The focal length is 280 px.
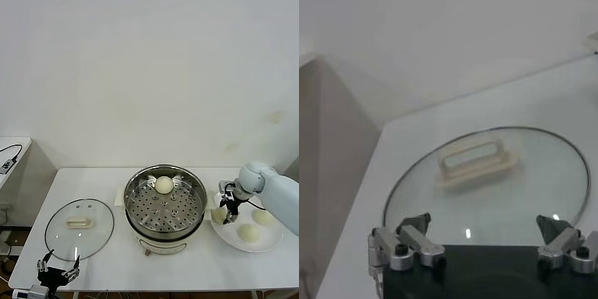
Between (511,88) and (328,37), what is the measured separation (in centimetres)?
40.0

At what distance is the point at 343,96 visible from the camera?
659 mm

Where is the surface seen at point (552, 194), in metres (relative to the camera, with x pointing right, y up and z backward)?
(0.125, -0.054, -0.319)

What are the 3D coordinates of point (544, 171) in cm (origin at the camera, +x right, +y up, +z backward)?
(12.8, -2.9, -35.4)

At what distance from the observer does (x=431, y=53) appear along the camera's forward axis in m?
0.61

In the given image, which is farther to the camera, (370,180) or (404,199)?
(370,180)

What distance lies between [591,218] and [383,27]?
0.53 m

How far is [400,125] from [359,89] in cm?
12.4

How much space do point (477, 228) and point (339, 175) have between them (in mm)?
557

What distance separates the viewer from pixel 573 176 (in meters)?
0.33

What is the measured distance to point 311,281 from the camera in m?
0.99

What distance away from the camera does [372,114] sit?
2.248 feet

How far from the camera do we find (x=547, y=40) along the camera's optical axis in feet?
1.97

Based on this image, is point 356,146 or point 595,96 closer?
point 595,96

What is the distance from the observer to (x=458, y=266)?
5.77 inches

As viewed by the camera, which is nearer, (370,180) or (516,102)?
(370,180)

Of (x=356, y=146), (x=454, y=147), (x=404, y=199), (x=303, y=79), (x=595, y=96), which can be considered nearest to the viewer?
(x=454, y=147)

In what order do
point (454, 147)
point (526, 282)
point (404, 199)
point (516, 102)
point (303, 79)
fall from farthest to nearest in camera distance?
point (303, 79) → point (516, 102) → point (404, 199) → point (454, 147) → point (526, 282)

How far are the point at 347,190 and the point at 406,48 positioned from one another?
1.411 ft

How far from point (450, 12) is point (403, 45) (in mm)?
122

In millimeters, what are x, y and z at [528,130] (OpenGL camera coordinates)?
(132, 31, -442)

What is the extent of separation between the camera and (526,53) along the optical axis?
0.61 meters

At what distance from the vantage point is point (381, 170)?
50.2 cm
